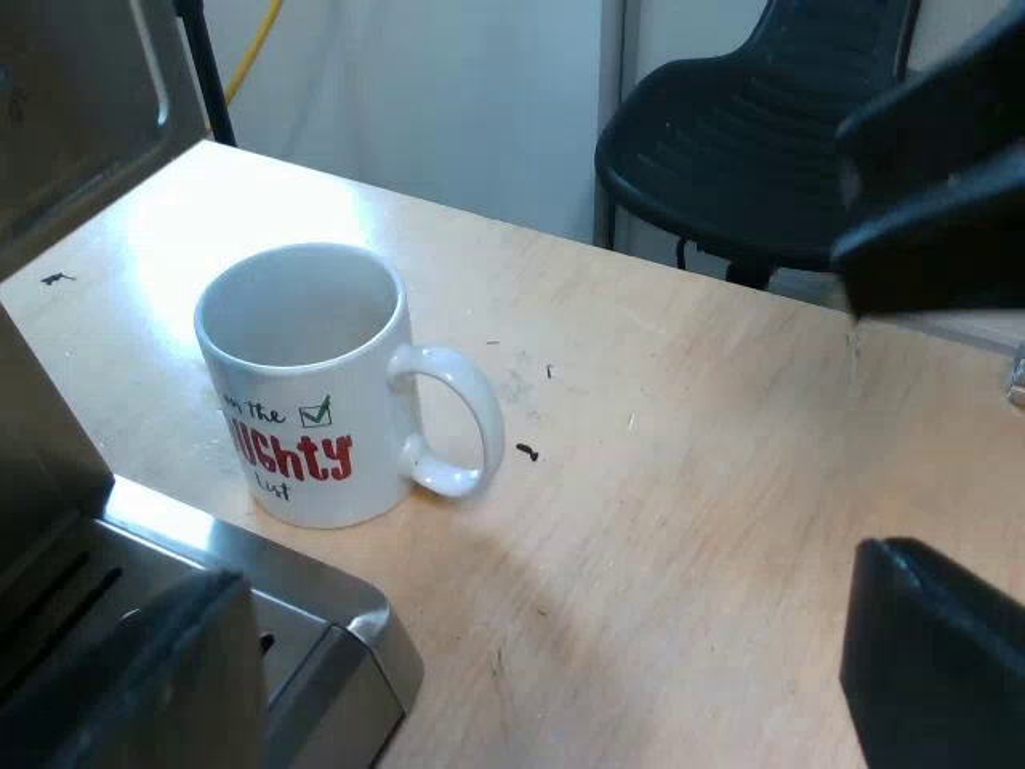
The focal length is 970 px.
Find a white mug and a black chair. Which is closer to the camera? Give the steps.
White mug: at (313, 385), depth ≈ 35.3 cm
Black chair: at (753, 128), depth ≈ 97.6 cm
Depths: 35.3 < 97.6
Answer: white mug
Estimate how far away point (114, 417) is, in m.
0.464
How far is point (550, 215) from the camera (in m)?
1.339
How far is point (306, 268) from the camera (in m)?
0.406
